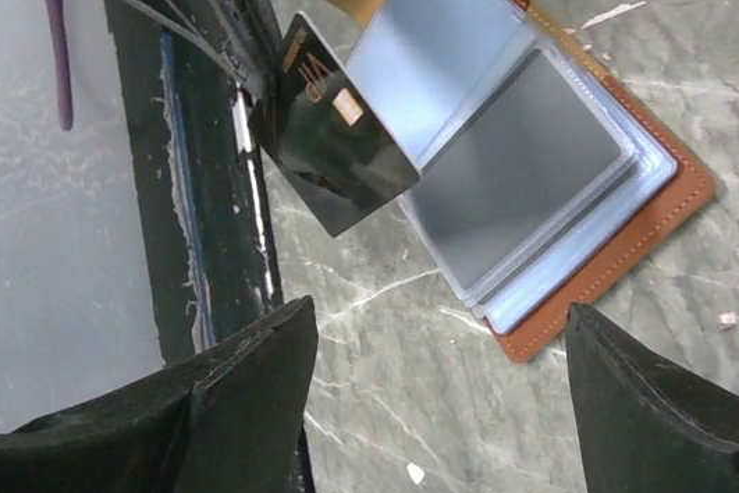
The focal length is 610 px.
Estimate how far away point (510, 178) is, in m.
0.24
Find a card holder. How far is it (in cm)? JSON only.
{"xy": [455, 28], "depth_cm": 24.4}
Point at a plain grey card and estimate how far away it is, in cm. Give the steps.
Location: (525, 156)
Edges: (428, 246), (583, 99)
Span in pixels = √((583 − 428)² + (246 − 99)²) = 214 px
Real span ≈ 8.8 cm
Depth = focal length × real span / span in pixels = 610 × 8.8 / 214 = 25.1 cm
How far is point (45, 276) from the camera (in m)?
0.49
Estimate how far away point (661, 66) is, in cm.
21.4
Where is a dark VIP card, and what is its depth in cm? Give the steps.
Location: (337, 153)
Edges: (278, 72), (375, 210)
Span in pixels = √((375 − 278)² + (210 − 72)²) = 169 px
Real span ≈ 5.0 cm
Depth = focal length × real span / span in pixels = 610 × 5.0 / 169 = 18.0 cm
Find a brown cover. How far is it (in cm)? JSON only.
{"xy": [689, 191], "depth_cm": 20.4}
